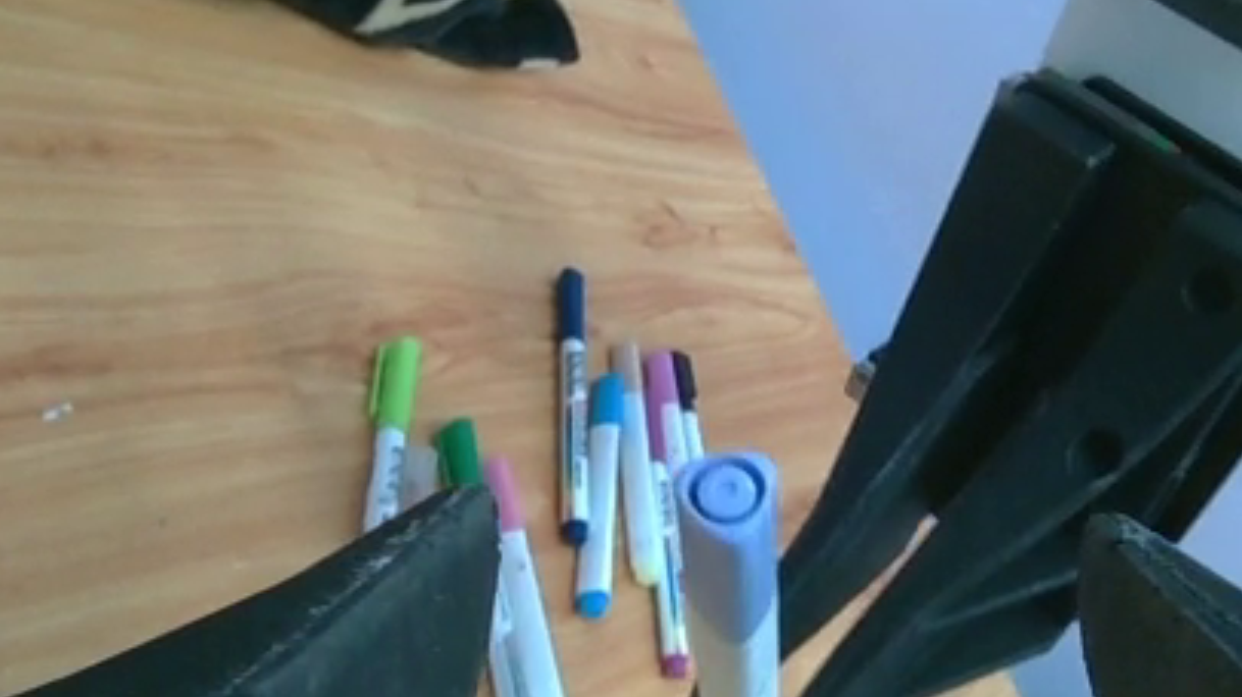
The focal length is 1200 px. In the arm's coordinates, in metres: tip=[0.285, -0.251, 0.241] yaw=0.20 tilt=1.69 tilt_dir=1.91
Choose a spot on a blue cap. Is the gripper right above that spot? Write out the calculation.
Blue cap: pixel (726, 493)
Where the gripper would land: (740, 556)
Gap right in the image ≈ -0.012 m
Gap up in the image ≈ -0.004 m
Image right, in the arm's axes = (cos(yaw), sin(yaw)) = (cos(0.20), sin(0.20)) = (0.980, 0.199)
Image up, in the arm's axes = (-sin(yaw), cos(yaw)) = (-0.199, 0.980)
Move = gap right × image right + gap up × image up = -0.012 × (0.980, 0.199) + (-0.004) × (-0.199, 0.980) = (-0.011, -0.006) m
Target = tip + move = (0.285, -0.251) + (-0.011, -0.006) = (0.274, -0.257) m
Distance to move = √((-0.011)² + (-0.006)²) = 0.013 m
Lined up (within 0.02 m)? 0.013 < 0.02, so yes
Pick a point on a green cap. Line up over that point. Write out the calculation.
Green cap: pixel (393, 386)
Where the gripper would land: (740, 556)
Gap right in the image ≈ 0.030 m, after correcting for the viewing angle (in raw pixels, the point is left of the landing spot)
Gap up in the image ≈ 0.223 m
Image right, in the arm's axes = (cos(yaw), sin(yaw)) = (cos(0.20), sin(0.20)) = (0.980, 0.199)
Image up, in the arm's axes = (-sin(yaw), cos(yaw)) = (-0.199, 0.980)
Move = gap right × image right + gap up × image up = 0.030 × (0.980, 0.199) + 0.223 × (-0.199, 0.980) = (-0.015, 0.225) m
Target = tip + move = (0.285, -0.251) + (-0.015, 0.225) = (0.270, -0.026) m
Distance to move = √((-0.015)² + 0.225²) = 0.225 m
Lined up already (within 0.02 m)? 0.225 ≥ 0.02, so no
